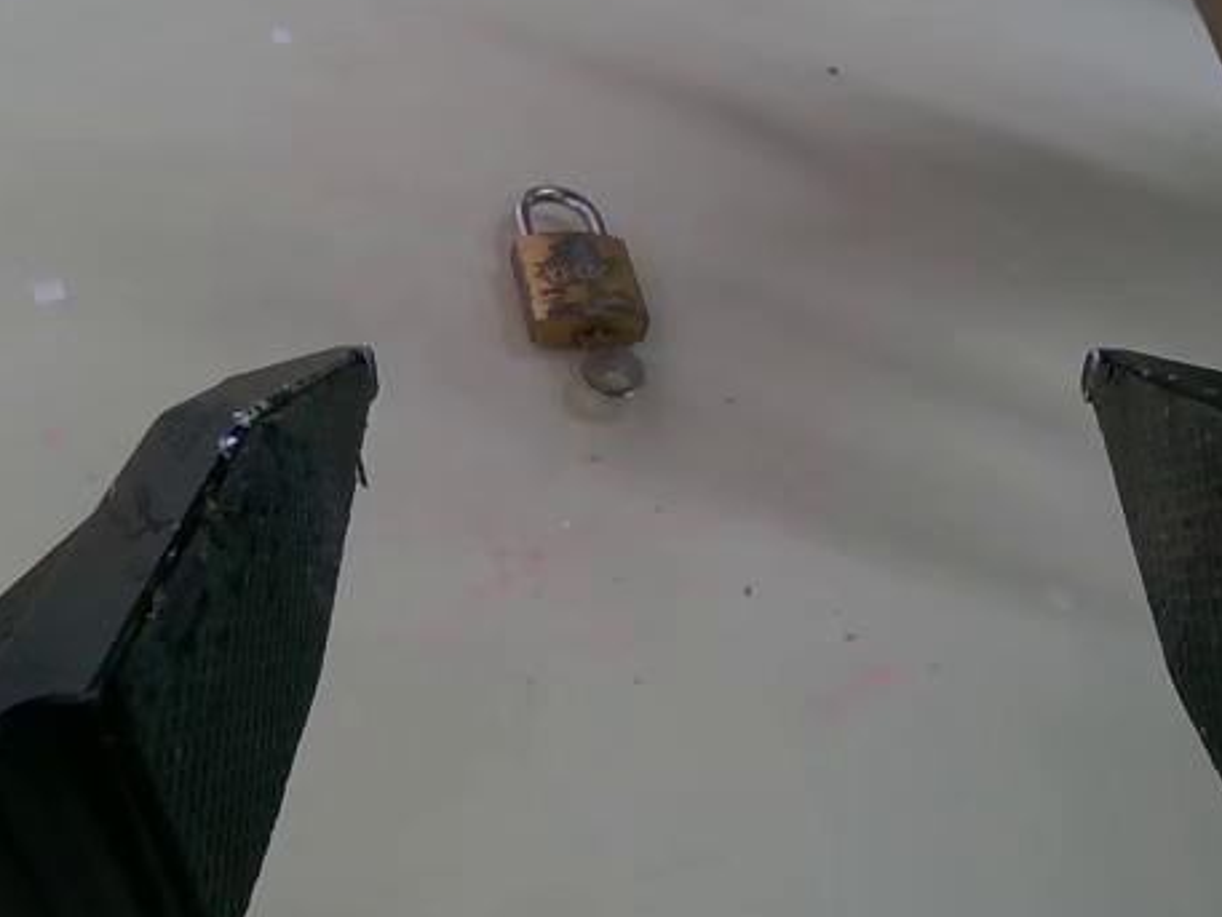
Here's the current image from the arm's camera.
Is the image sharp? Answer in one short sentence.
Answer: No, the image looks somewhat soft and blurry.
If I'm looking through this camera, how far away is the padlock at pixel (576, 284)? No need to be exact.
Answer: Approx. 20 cm
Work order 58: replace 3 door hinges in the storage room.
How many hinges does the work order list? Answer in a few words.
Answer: 3 door hinges
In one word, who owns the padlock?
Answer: Unknown
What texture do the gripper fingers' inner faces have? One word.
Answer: Gridded
